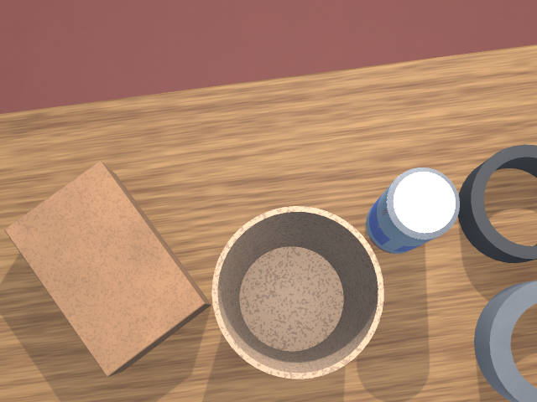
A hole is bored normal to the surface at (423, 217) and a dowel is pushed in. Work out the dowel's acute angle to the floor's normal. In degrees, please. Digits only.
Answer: 0
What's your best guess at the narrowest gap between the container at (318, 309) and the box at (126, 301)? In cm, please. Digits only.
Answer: 1.9
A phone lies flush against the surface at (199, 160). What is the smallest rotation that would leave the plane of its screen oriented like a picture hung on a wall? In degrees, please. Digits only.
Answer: 90
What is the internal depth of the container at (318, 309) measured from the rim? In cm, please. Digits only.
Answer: 18.7
